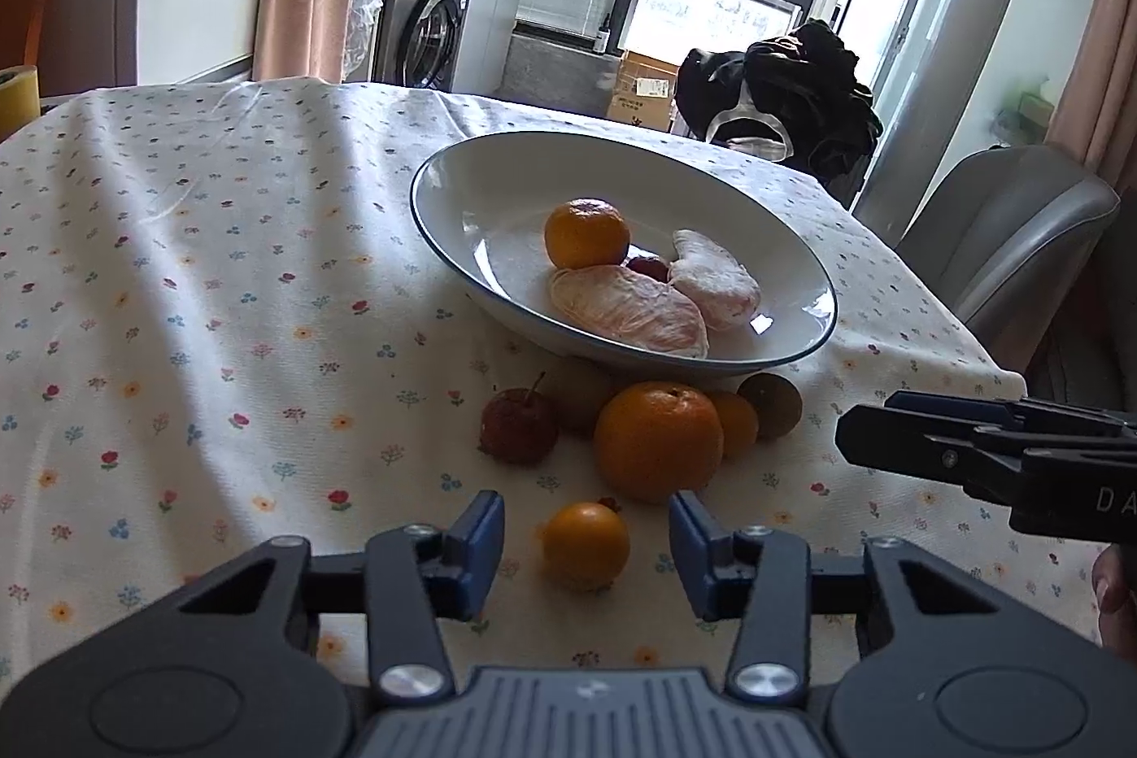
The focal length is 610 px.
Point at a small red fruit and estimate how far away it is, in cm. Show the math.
Pixel: (517, 427)
Endpoints: (478, 446), (559, 410)
Apparent span = √((559 − 478)² + (446 − 410)²) = 89 px
Actual span ≈ 2.9 cm
Distance = focal length × actual span / apparent span = 610 × 2.9 / 89 = 19.9 cm
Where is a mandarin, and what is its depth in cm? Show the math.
Pixel: (586, 233)
Endpoints: (544, 238), (628, 229)
Apparent span = √((628 − 544)² + (238 − 229)²) = 84 px
Actual span ≈ 3.8 cm
Distance = focal length × actual span / apparent span = 610 × 3.8 / 84 = 27.6 cm
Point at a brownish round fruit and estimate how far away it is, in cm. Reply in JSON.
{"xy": [772, 404], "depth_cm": 23.3}
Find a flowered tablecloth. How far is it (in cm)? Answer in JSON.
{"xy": [150, 274], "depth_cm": 19.9}
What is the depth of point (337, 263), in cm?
24.9
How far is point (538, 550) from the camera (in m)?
0.176
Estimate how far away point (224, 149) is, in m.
0.314
